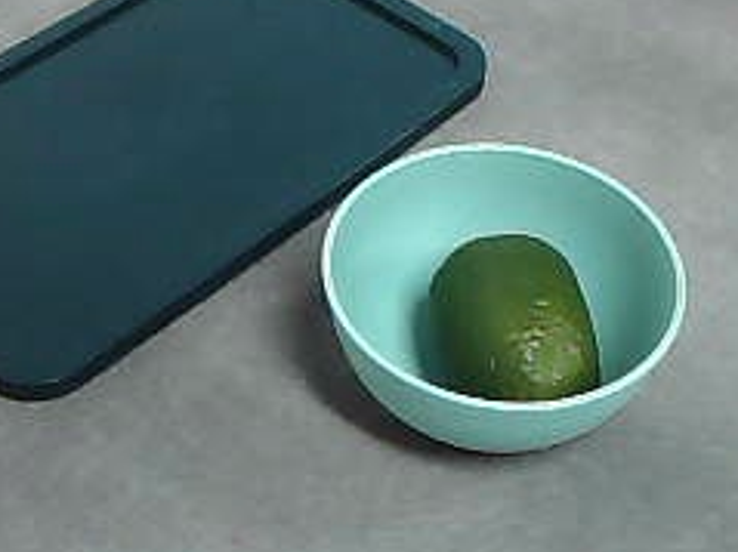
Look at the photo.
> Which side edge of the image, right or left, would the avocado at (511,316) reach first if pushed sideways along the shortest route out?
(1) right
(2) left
1
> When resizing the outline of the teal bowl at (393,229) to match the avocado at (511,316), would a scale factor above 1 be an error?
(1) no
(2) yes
2
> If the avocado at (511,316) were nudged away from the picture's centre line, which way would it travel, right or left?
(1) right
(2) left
1
